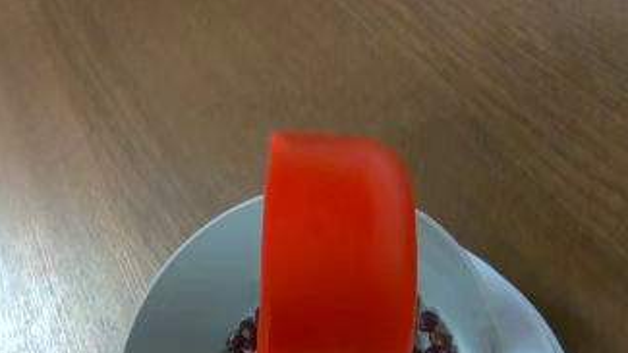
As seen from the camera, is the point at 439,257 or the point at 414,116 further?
the point at 414,116

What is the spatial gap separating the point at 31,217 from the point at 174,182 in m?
0.105

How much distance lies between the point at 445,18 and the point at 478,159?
0.093m

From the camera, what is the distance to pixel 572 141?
0.927ft

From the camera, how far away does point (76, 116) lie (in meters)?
0.420

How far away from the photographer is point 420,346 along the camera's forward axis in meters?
0.203

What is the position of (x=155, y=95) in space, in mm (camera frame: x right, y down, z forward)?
(-102, -52, 400)

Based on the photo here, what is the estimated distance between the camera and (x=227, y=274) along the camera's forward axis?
0.225 metres

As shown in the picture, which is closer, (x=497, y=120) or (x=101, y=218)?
(x=497, y=120)

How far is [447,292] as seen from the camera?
0.193m

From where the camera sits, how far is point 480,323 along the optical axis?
172 millimetres

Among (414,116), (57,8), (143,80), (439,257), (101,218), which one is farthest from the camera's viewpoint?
(57,8)

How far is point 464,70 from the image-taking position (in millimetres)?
324

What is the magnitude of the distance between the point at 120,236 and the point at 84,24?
0.208 meters

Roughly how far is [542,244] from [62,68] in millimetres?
356

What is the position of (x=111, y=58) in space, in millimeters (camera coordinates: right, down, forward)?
(-143, -83, 439)

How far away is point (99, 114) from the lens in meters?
0.411

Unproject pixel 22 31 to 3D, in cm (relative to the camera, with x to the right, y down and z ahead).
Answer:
(-23.9, -11.8, 50.4)

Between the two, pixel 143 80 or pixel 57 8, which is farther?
pixel 57 8

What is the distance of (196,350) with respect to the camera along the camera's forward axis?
0.726ft

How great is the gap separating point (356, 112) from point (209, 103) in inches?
3.78

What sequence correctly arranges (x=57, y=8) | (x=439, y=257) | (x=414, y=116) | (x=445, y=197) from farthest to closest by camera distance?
(x=57, y=8), (x=414, y=116), (x=445, y=197), (x=439, y=257)

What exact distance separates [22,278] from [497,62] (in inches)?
11.44
